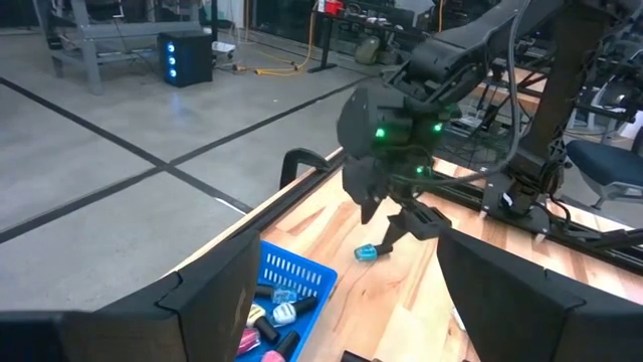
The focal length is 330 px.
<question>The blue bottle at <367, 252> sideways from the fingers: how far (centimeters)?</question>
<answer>Right: 5.6cm</answer>
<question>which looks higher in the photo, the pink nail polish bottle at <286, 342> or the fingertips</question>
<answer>The fingertips</answer>
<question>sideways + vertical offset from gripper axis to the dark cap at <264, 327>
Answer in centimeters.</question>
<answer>Left: 7.7cm; down: 21.9cm</answer>
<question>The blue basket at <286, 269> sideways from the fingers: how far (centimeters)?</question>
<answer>Left: 5.8cm</answer>
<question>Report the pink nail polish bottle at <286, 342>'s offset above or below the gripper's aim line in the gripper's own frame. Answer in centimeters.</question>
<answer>Down: 22.6cm</answer>
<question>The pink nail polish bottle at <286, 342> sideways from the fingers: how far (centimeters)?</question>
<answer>Left: 5.1cm</answer>
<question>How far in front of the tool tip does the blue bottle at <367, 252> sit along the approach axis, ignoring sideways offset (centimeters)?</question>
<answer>Roughly 34.3cm</answer>
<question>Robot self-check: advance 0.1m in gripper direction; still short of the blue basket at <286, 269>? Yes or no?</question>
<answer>Yes</answer>
